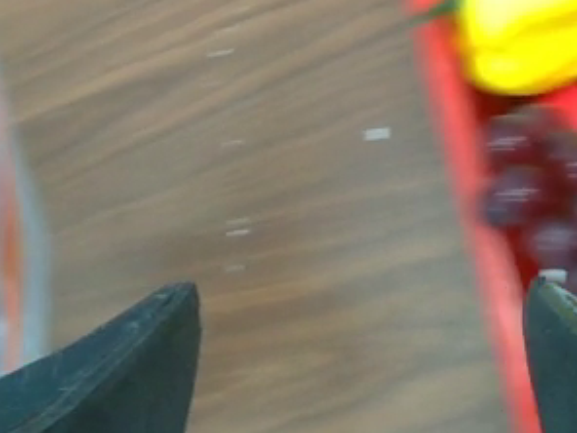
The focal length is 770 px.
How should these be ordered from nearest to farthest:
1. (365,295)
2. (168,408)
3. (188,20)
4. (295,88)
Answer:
1. (168,408)
2. (365,295)
3. (295,88)
4. (188,20)

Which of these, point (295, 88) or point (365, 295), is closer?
point (365, 295)

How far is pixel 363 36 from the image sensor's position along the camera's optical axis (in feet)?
1.366

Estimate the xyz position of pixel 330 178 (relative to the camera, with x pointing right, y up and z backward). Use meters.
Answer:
(0.023, 0.020, -0.412)

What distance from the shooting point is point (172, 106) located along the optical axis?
45.9 centimetres

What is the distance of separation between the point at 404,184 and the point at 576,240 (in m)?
0.165

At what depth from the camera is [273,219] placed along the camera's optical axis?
422 mm

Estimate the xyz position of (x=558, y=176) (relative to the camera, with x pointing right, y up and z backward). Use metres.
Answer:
(0.088, 0.013, -0.244)

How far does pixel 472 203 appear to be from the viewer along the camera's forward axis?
0.304m

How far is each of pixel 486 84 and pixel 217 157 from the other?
0.602 feet

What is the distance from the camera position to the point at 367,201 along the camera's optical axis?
402 mm

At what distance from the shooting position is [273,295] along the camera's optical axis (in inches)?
16.35

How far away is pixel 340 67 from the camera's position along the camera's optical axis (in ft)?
1.376

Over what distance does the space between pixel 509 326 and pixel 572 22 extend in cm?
11.7

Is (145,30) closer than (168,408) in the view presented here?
No

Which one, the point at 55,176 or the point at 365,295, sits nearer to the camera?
the point at 365,295

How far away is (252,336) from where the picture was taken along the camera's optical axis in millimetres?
417

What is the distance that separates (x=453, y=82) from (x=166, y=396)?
0.714 ft

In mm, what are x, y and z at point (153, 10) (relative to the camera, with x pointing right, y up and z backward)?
(-82, 125, -475)

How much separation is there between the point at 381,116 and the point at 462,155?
0.346 ft

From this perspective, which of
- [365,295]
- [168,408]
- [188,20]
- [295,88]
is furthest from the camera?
[188,20]

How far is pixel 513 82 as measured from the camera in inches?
11.57

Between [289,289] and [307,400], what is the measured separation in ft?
0.192
